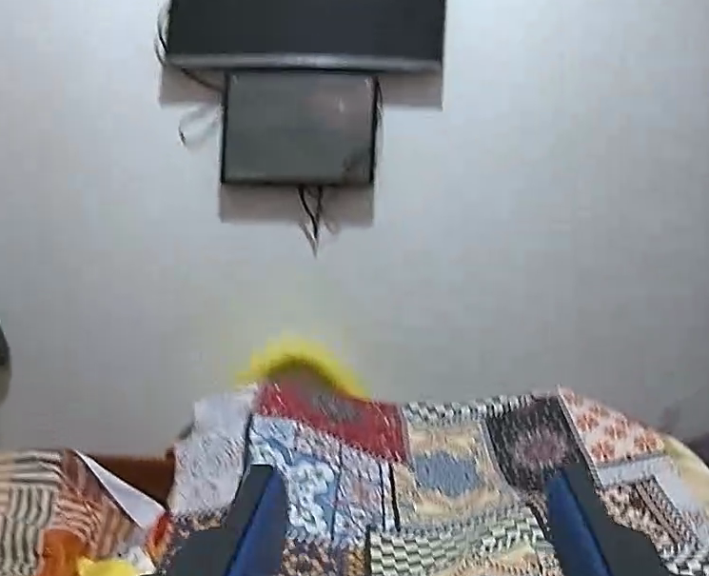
1. Is distance camera to point (595, 33) smaller than 10 ft? Reply YES or NO.
YES
2. Can you tell how far point (454, 550) is from the camera?
2.0 ft
3. Judge whether point (350, 243) lies more than 10 ft away from the camera. Reply YES or NO.
NO
4. Say how far point (350, 243) is from point (500, 547).
3.6 ft
